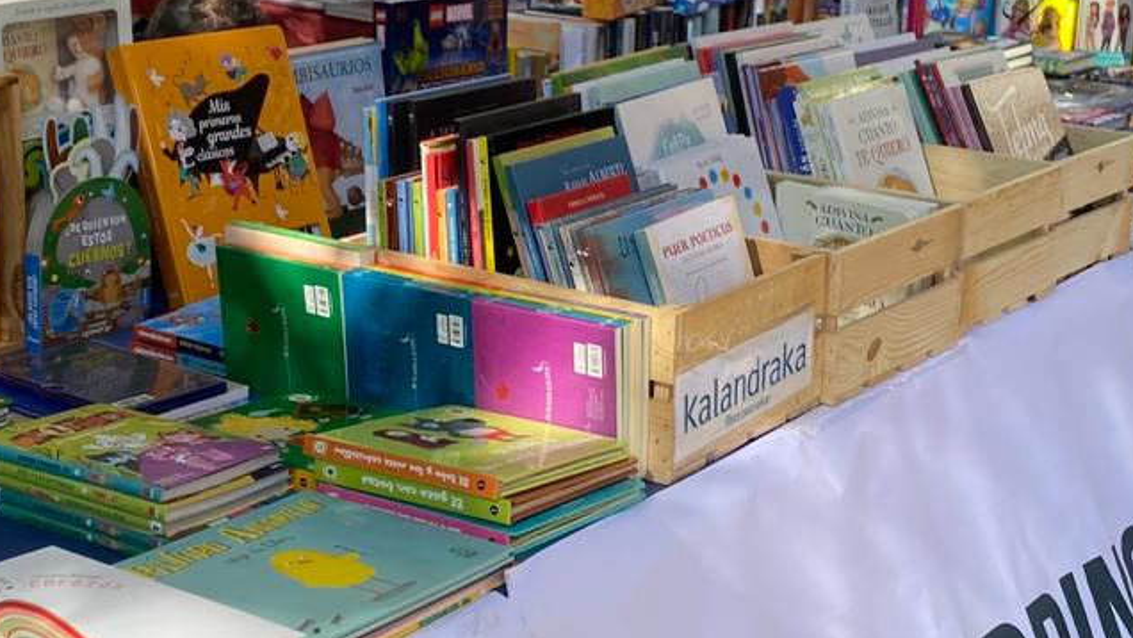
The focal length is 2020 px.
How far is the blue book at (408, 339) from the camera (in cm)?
244.7
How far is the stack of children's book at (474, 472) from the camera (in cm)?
219.1
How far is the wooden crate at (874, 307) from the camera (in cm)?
266.2
